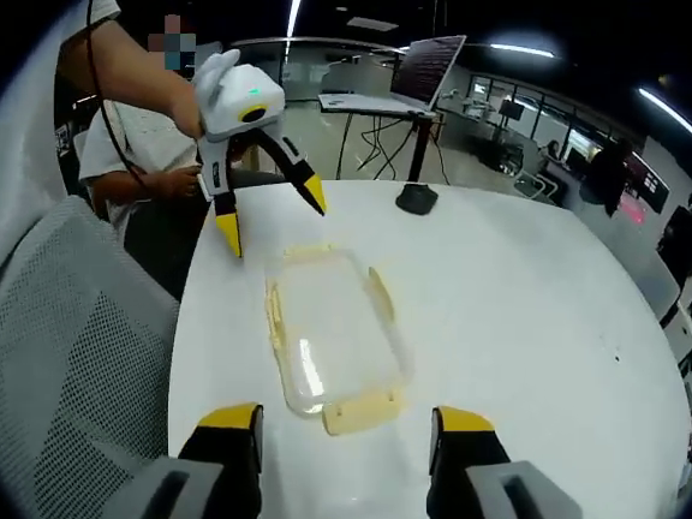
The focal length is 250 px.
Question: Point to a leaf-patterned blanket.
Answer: no leaf-patterned blanket visible

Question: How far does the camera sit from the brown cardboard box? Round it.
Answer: not visible

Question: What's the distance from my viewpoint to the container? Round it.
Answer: 22 cm

